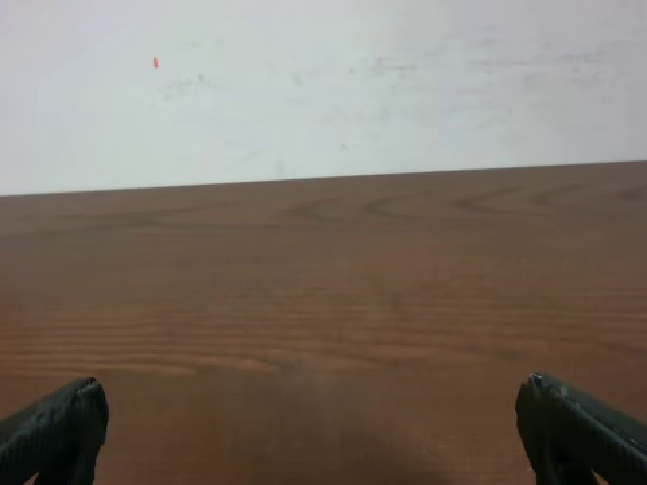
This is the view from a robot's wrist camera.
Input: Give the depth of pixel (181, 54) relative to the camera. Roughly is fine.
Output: 53 centimeters
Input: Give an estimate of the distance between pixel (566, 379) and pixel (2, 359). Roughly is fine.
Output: 43 centimeters
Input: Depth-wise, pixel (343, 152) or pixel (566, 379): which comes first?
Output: Pixel (566, 379)
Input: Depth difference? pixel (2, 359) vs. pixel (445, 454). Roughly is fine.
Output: 8 centimeters
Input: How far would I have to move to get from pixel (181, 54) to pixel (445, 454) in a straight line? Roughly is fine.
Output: 51 centimeters
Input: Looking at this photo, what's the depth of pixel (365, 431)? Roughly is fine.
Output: 27 centimeters
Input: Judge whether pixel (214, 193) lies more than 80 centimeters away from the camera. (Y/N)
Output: N
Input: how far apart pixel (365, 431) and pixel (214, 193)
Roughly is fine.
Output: 41 centimeters
